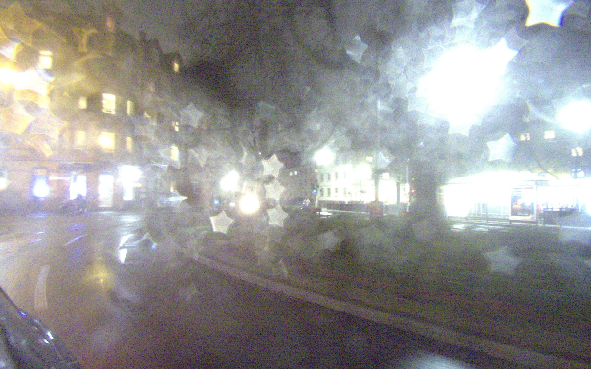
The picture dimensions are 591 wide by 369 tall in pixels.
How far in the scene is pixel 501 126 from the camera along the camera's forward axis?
1841 inches

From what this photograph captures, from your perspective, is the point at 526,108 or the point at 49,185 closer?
the point at 49,185

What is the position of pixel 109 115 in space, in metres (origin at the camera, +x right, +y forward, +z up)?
(-17.22, 29.19, 6.27)

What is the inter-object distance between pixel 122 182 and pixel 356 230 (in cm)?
2812

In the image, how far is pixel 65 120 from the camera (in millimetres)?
28227

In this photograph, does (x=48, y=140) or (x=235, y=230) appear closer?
(x=235, y=230)

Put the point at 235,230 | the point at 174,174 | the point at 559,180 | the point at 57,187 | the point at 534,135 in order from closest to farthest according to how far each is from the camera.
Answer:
the point at 235,230, the point at 559,180, the point at 57,187, the point at 174,174, the point at 534,135

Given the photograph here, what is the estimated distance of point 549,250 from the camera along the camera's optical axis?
18.2ft

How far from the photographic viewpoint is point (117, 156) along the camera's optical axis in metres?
29.4

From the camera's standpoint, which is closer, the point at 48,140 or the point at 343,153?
the point at 48,140

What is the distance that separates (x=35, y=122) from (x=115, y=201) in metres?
9.80

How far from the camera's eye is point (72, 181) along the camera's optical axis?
24.3 m

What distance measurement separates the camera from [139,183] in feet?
107

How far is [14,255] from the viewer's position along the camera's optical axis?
292 inches

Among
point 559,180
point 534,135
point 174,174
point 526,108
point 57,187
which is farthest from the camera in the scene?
point 526,108

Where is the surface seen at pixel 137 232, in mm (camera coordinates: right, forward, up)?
(-6524, 13025, -2006)

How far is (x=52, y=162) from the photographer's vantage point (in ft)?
92.1

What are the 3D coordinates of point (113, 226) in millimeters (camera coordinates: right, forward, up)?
(-8591, 14865, -2019)

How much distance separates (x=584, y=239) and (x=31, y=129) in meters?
37.1

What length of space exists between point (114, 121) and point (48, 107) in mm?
8508

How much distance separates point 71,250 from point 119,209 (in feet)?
77.0

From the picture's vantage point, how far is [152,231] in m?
13.4

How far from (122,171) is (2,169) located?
33.1ft
